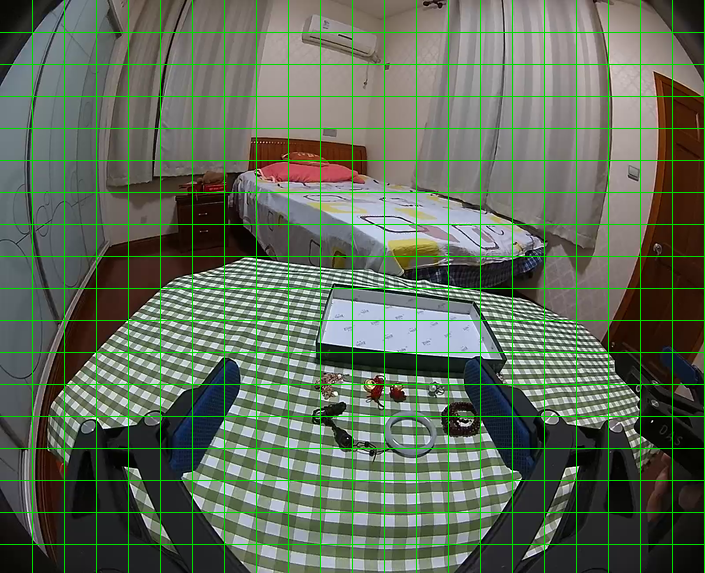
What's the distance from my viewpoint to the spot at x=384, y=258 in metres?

0.8

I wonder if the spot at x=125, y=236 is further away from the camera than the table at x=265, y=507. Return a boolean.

True

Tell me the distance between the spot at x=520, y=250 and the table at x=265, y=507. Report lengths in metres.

1.6

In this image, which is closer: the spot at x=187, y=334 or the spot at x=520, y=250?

spot at x=187, y=334

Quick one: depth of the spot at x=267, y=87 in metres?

2.0

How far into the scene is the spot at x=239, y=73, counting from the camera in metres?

1.7

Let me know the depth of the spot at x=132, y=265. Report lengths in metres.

1.7

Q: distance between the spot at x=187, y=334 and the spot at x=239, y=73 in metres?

2.5

